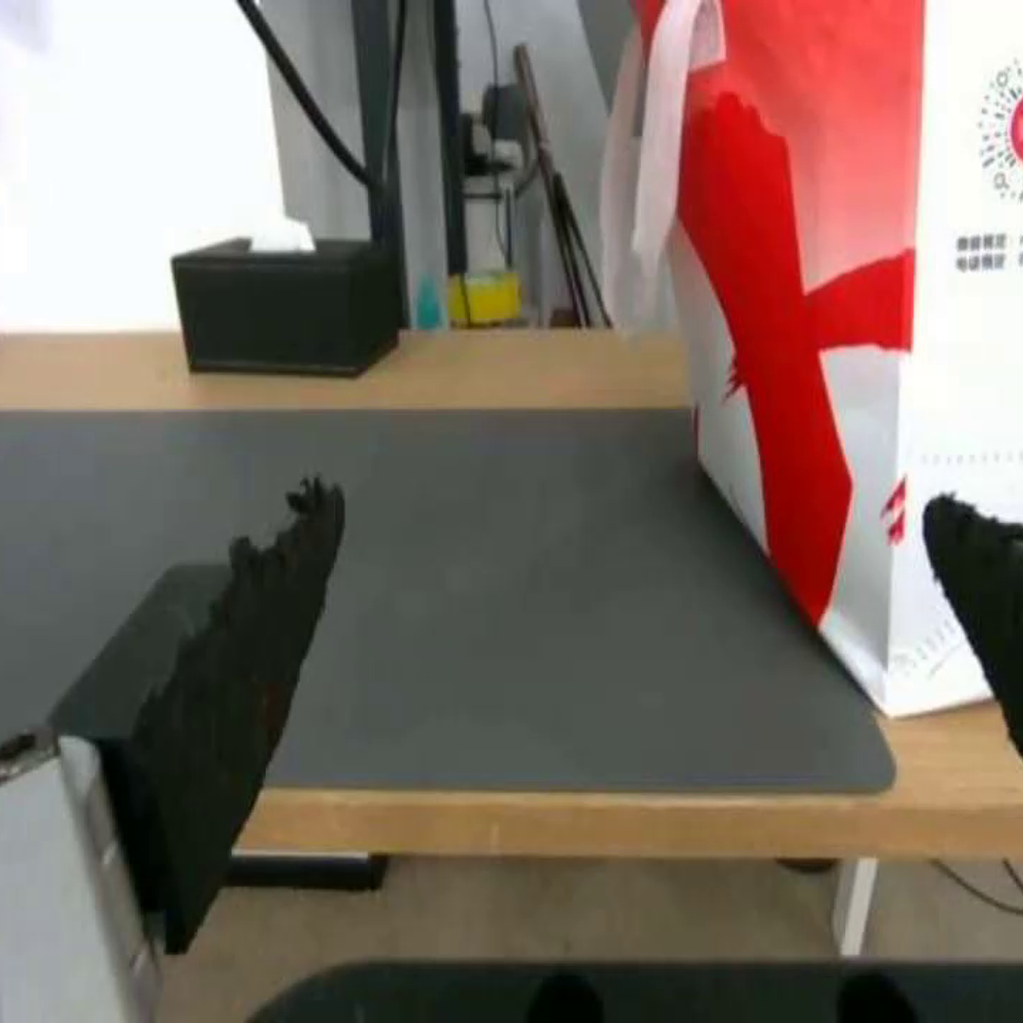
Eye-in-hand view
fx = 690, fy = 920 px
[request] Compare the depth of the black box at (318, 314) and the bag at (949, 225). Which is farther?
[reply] black box
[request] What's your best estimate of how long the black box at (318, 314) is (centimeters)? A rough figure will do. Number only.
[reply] 24
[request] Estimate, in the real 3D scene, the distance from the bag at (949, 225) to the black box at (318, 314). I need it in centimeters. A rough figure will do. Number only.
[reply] 62
